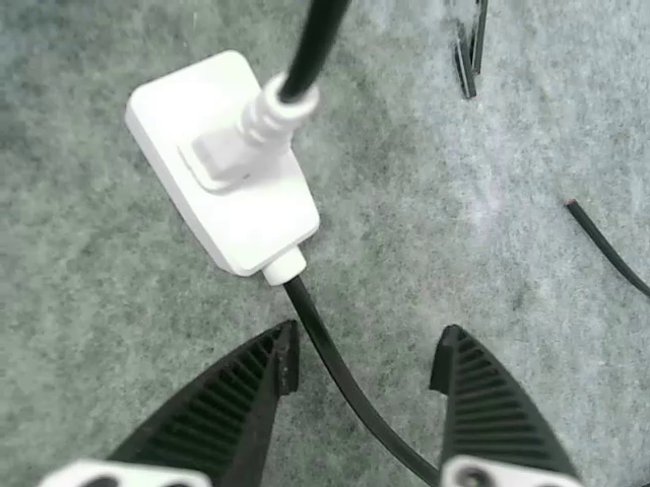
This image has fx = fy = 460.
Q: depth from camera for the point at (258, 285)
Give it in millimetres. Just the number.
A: 133
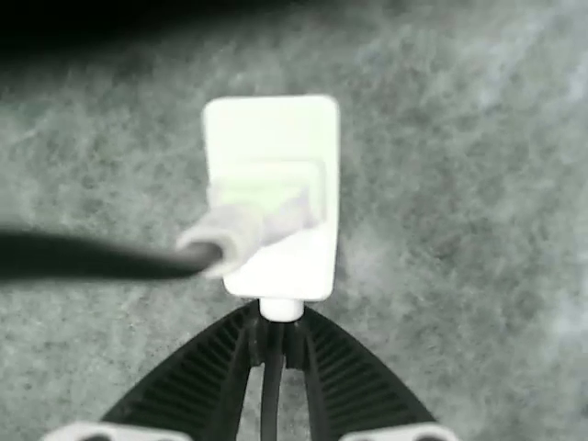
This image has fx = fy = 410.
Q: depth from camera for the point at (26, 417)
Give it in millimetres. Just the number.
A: 143
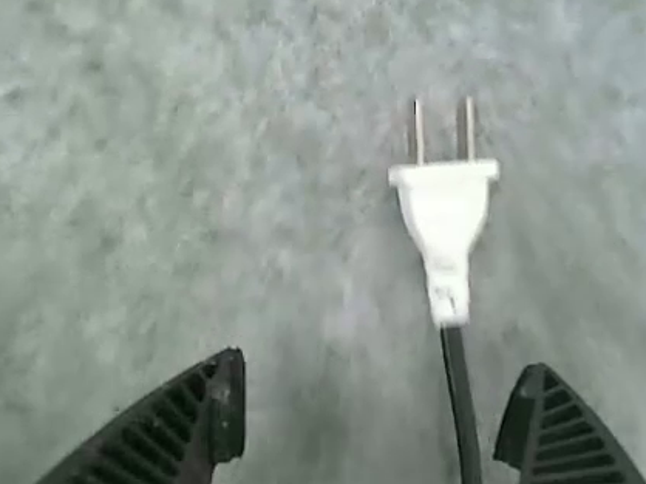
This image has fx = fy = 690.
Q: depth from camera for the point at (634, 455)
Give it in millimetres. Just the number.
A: 188
